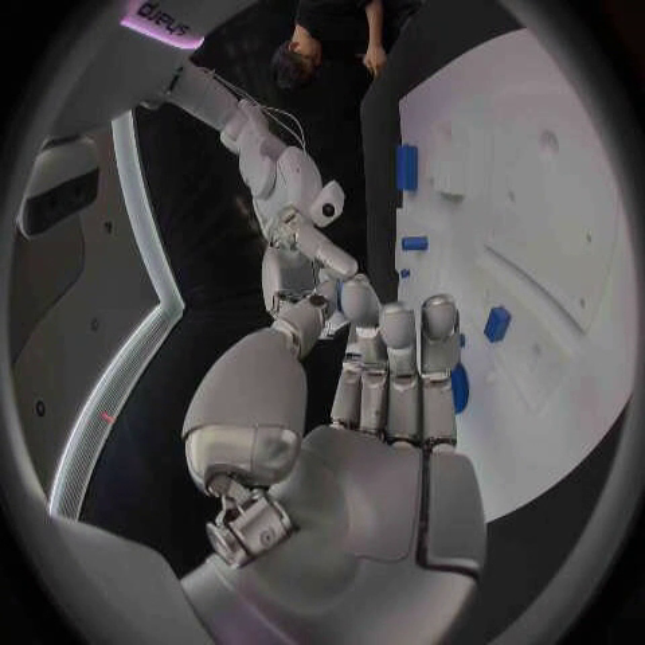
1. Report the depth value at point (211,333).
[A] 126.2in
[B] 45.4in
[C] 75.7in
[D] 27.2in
B
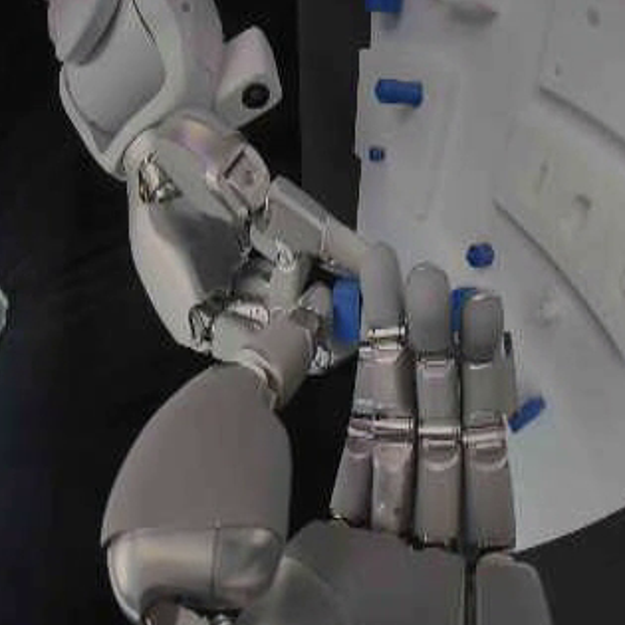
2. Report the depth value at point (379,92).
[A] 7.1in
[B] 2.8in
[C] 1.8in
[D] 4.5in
A
